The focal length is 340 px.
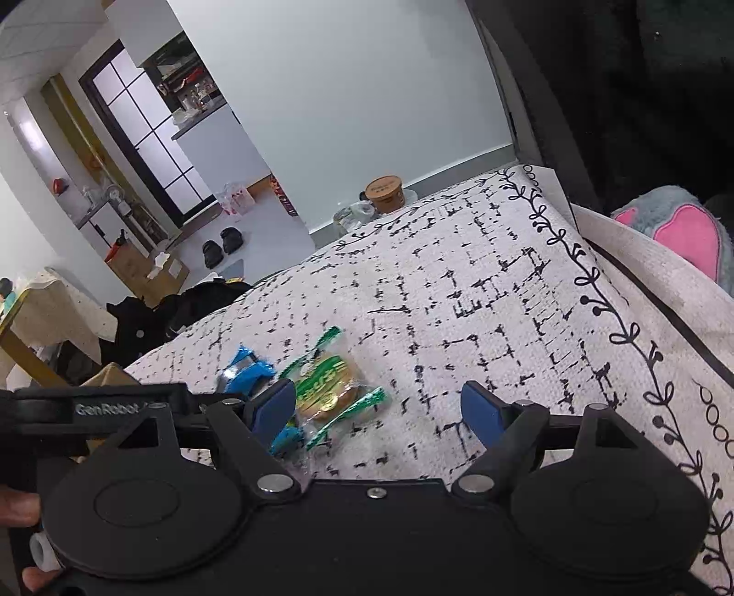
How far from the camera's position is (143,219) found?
254.9cm

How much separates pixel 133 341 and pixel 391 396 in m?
1.498

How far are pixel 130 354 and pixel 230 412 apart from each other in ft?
5.099

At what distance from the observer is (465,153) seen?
1.248 meters

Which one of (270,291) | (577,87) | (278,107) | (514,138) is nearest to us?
(577,87)

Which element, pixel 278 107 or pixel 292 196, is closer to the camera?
pixel 278 107

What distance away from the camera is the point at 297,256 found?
1.429 metres

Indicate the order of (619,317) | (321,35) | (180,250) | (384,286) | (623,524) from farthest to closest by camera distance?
1. (180,250)
2. (321,35)
3. (384,286)
4. (619,317)
5. (623,524)

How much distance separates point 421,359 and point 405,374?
0.048 ft

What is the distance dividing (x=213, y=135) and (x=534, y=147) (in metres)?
2.072

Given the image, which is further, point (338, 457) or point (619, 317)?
point (338, 457)

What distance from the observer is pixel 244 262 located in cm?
163.5

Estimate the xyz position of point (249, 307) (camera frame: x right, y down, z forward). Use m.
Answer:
(-0.149, 0.007, 0.378)

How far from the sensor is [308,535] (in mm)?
43

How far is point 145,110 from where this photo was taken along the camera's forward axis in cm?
209.6

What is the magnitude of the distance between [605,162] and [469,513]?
0.234 metres

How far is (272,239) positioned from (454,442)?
1.652 meters

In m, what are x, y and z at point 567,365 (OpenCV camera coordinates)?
(0.104, 0.035, 0.166)

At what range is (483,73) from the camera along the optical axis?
40.47 inches

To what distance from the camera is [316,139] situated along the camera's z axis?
1.151m

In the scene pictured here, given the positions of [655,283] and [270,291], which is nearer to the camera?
[655,283]

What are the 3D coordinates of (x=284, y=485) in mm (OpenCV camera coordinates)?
(-17, 34, 55)

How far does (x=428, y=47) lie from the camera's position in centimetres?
95.5
